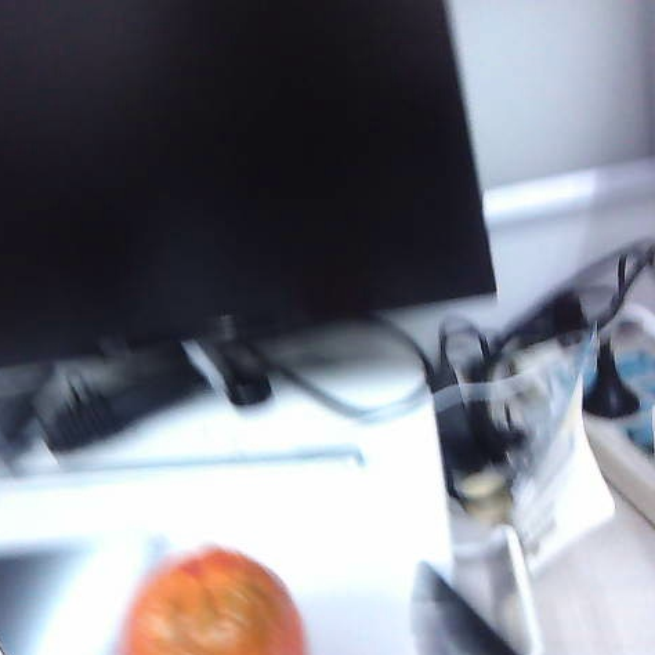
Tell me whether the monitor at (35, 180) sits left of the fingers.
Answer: Yes.
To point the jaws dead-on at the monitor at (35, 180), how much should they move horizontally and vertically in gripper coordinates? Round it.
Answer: Left: 15 cm and down: 6 cm.
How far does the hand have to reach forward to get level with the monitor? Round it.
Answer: 37 cm.
